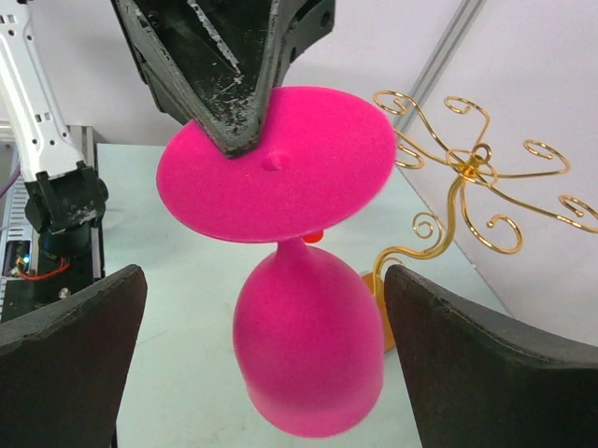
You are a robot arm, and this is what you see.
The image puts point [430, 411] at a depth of 110 mm.
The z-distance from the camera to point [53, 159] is 443 mm.
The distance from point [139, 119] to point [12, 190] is 283 mm.
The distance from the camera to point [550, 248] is 749 mm.
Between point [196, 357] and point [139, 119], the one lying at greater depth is point [139, 119].
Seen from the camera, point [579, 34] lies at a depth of 696 mm.
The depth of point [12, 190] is 590 mm.
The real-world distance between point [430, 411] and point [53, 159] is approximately 479 mm.
